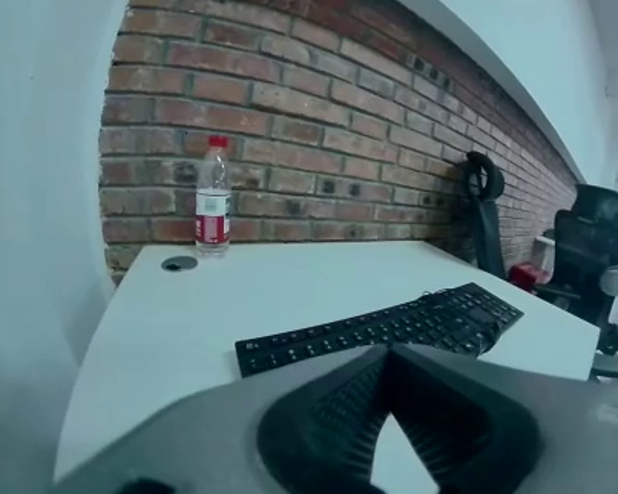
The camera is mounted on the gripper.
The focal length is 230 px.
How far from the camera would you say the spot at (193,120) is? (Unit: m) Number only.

0.433

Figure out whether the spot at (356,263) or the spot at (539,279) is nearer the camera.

spot at (356,263)

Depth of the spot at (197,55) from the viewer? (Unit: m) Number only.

0.384

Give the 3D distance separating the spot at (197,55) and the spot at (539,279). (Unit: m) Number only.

1.941

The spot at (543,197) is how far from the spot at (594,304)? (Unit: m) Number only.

0.980

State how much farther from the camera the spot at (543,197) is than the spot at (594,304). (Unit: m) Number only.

0.577

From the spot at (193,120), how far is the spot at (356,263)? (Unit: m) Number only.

0.453

